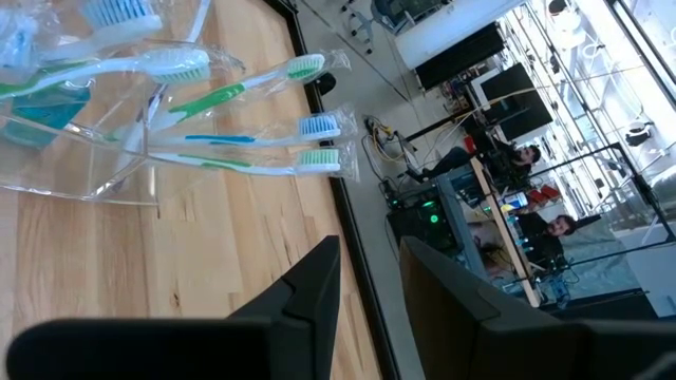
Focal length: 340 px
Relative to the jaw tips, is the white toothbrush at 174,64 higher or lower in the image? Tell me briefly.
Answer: In the image, the white toothbrush at 174,64 appears higher than the jaw tips.
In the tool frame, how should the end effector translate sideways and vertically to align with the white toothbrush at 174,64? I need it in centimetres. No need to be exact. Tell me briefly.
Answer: You'd move 8 centimeters to the left and 5 centimeters up.
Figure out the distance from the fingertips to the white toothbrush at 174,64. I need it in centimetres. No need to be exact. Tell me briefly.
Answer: It's 12 centimeters.
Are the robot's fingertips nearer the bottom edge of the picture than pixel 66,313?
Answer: No.
